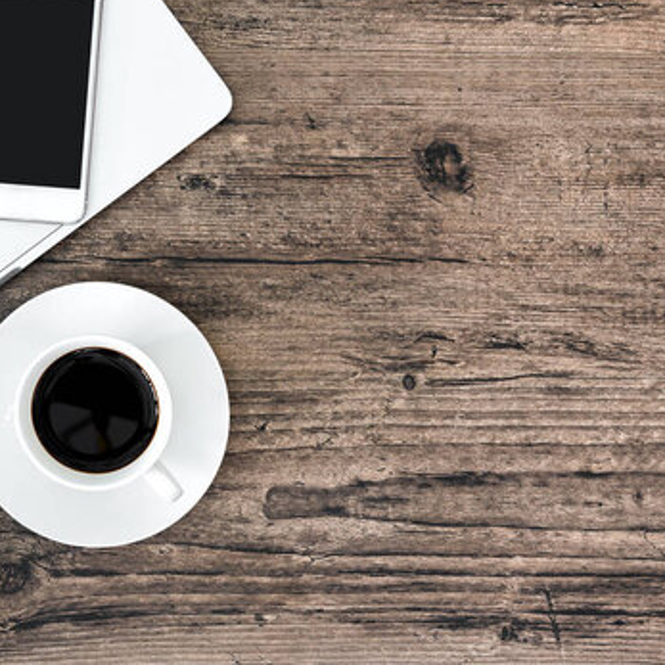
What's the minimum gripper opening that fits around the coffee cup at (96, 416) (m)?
0.074 metres

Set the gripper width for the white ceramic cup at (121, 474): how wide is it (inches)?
2.8 inches

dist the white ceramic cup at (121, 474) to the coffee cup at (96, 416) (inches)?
1.4 inches

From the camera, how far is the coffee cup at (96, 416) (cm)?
74.3 centimetres

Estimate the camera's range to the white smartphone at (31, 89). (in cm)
73.7 centimetres

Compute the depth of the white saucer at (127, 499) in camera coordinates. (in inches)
29.2 inches

